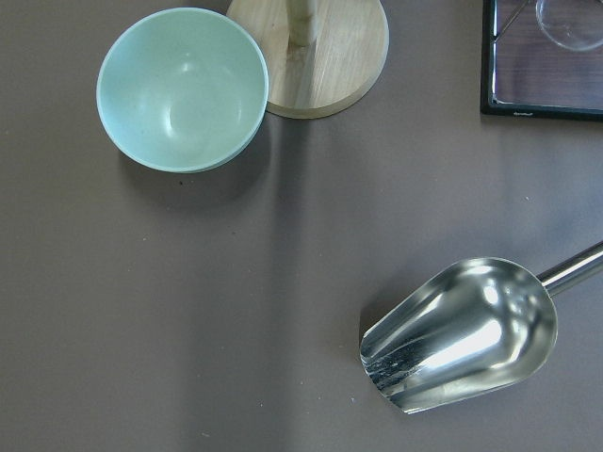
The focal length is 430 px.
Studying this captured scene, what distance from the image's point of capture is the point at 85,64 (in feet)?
1.47

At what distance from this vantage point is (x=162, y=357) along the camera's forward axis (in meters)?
0.39

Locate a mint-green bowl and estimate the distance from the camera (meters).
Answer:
(180, 90), 0.426 meters

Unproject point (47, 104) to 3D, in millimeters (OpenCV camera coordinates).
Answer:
(-259, -123, 442)

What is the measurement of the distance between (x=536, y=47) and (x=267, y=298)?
14.07 inches

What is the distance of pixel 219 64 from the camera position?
1.374 ft

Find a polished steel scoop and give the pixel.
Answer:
[463, 334]

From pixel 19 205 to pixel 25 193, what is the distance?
0.01m

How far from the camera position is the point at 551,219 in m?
0.40

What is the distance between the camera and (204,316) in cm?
39.8

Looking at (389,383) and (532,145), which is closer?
(389,383)

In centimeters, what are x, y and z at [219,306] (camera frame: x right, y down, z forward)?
(-7.6, 7.5, 39.9)

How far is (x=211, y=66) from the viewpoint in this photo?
422mm

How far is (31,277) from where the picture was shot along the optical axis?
410mm

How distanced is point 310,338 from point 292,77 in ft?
0.81

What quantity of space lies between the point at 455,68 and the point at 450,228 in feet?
0.53

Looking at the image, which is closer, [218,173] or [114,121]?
[114,121]

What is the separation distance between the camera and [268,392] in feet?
1.27
